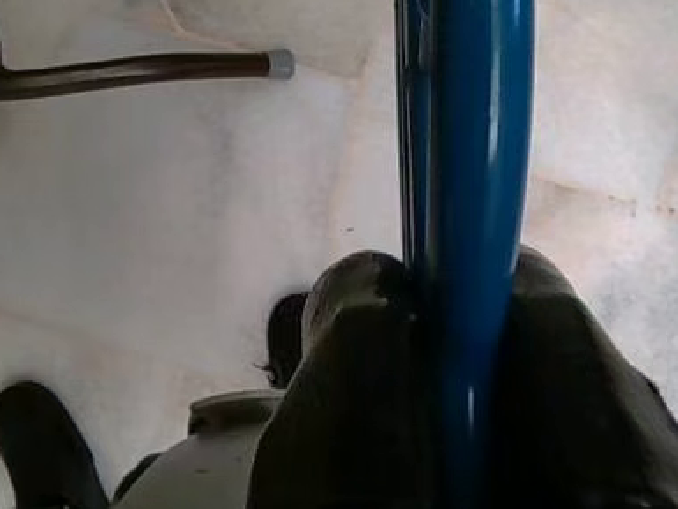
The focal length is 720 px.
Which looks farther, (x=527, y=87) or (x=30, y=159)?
(x=30, y=159)

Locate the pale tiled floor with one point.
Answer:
[120,228]

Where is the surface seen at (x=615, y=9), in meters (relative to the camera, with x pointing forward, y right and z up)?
(0.602, 0.240, 0.212)

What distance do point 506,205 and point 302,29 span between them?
58.1 centimetres

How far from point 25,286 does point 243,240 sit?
0.665 ft

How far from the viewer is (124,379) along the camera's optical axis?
632 millimetres

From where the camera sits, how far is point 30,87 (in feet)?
1.624

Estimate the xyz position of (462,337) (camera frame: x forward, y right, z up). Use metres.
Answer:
(0.069, 0.012, -0.008)

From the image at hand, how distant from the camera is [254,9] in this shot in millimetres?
614

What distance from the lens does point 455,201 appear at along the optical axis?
66 millimetres

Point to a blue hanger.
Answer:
(469, 51)

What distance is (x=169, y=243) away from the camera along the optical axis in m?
0.626

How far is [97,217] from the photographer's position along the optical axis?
24.81 inches

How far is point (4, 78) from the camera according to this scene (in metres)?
0.494

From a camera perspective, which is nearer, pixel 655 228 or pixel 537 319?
pixel 537 319

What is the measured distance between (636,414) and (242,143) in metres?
0.580

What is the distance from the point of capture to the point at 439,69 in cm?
6.6

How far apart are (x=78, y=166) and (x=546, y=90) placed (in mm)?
420
